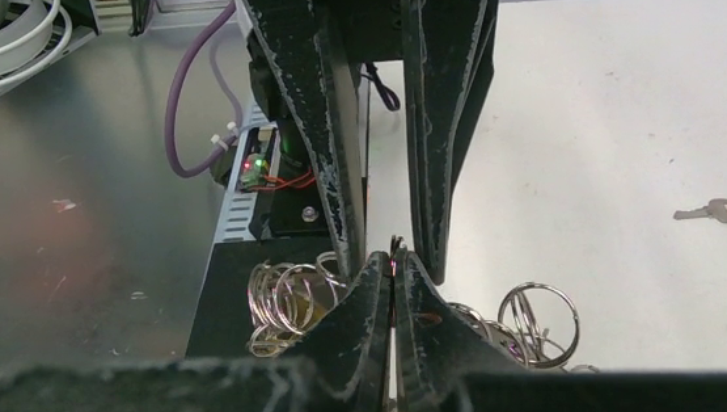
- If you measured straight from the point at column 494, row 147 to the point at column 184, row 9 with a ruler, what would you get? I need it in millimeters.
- about 466 millimeters
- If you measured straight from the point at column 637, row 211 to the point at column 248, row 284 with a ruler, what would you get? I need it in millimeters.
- about 317 millimeters
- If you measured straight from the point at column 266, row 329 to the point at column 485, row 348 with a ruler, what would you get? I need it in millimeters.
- about 349 millimeters
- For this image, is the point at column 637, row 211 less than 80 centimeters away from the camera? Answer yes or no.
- yes
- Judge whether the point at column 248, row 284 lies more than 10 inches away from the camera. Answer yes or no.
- yes
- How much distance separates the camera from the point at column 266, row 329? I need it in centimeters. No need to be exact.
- about 41 centimeters
